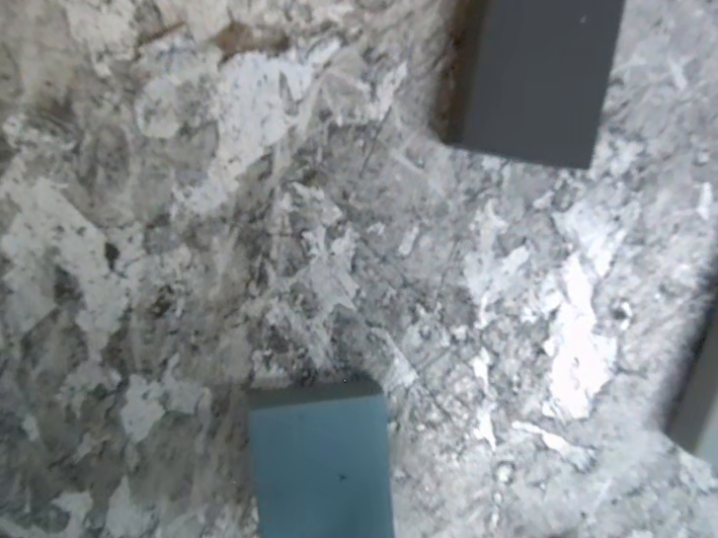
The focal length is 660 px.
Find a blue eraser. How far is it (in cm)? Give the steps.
Location: (322, 510)
Endpoints: (259, 520), (391, 504)
Apparent size = √((391 - 259)² + (520 - 504)²) = 133 px
Actual size ≈ 2.4 cm
Depth = focal length × actual size / apparent size = 660 × 2.4 / 133 = 11.9 cm
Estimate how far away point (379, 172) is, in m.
0.118
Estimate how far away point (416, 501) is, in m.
0.130
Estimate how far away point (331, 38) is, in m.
0.113
